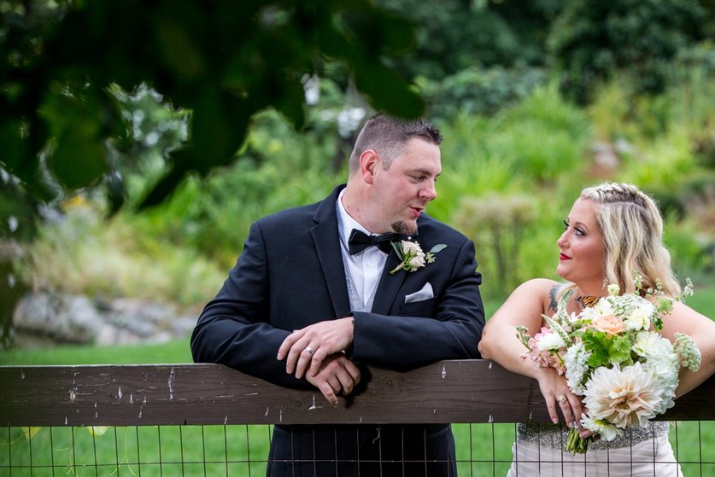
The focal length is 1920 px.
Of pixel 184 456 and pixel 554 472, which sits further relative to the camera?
pixel 184 456

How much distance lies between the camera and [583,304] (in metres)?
5.59

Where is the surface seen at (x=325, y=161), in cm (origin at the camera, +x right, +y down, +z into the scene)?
(-42, -101, 2508)

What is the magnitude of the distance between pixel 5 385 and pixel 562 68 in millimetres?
28071

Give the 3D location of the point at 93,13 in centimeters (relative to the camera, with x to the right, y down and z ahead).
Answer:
(-31, -27, 227)

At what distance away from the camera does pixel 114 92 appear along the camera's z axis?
2.43m

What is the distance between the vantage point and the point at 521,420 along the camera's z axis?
15.8 ft

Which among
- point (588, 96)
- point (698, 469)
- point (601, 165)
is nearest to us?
point (698, 469)

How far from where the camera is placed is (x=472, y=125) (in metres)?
26.1

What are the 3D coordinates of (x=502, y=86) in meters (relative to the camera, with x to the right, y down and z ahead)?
(2.23, -2.34, 29.43)

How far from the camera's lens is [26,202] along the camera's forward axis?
4.29 meters

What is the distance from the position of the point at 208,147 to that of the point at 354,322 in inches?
113

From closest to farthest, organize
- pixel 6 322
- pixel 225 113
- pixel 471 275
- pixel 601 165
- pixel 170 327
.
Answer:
pixel 225 113 < pixel 6 322 < pixel 471 275 < pixel 170 327 < pixel 601 165

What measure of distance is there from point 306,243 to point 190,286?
15.1 metres

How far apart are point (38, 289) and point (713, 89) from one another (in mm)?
18061

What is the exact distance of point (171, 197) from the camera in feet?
6.57

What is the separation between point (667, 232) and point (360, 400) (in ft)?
53.5

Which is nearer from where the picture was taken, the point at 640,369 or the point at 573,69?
the point at 640,369

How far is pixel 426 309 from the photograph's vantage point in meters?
5.56

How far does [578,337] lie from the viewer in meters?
4.69

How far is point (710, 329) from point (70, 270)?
1611 centimetres

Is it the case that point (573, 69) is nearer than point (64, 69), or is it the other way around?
point (64, 69)

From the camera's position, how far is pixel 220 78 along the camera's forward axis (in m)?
2.11
